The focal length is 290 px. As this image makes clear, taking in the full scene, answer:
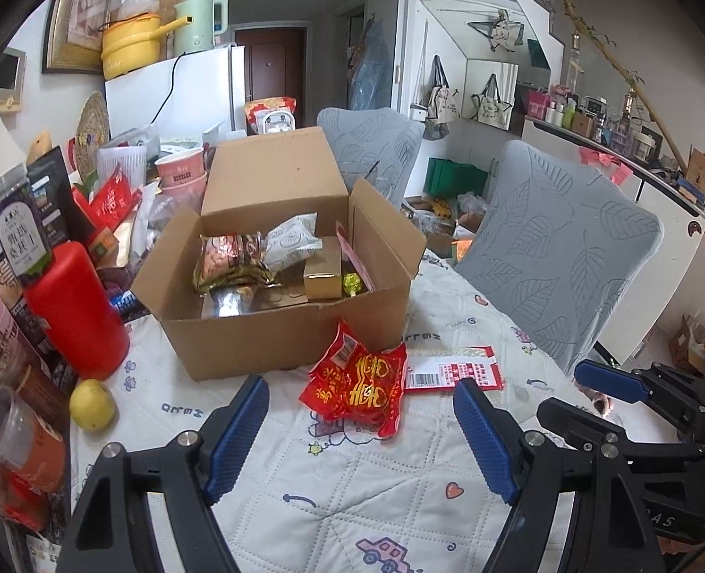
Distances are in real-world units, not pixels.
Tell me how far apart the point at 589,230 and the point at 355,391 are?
0.59 meters

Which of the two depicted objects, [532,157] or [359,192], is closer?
[359,192]

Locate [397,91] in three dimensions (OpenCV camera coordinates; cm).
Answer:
(29.5, -131.3, 161.5)

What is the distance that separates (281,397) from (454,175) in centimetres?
217.0

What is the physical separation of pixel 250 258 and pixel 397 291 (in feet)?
0.57

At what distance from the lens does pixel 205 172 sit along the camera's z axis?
0.42 metres

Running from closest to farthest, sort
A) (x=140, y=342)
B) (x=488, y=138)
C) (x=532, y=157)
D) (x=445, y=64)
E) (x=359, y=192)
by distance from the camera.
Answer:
(x=140, y=342) → (x=359, y=192) → (x=532, y=157) → (x=445, y=64) → (x=488, y=138)

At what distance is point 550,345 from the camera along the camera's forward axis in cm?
51.7

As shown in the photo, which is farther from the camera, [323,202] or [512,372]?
[323,202]

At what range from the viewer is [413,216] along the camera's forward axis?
1.81 m

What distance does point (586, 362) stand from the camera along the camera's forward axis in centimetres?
14.2

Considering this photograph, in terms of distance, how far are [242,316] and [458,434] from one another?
21.4cm

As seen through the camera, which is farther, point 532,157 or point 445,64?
point 445,64

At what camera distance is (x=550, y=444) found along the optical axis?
0.06 m

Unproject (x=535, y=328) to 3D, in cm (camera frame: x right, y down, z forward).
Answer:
(40.5, 8.9, 54.6)

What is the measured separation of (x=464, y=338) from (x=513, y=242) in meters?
0.41

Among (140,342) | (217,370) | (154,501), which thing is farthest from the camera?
(140,342)

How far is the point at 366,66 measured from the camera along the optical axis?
1.69 metres

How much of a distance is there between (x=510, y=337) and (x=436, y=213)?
1.98m

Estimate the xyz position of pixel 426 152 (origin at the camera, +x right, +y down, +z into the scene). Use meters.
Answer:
(0.559, -1.027, 2.002)

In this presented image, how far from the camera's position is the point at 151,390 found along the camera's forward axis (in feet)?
0.80

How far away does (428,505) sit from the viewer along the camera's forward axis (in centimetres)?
17.6

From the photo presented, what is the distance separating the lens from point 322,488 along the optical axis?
18.8 cm
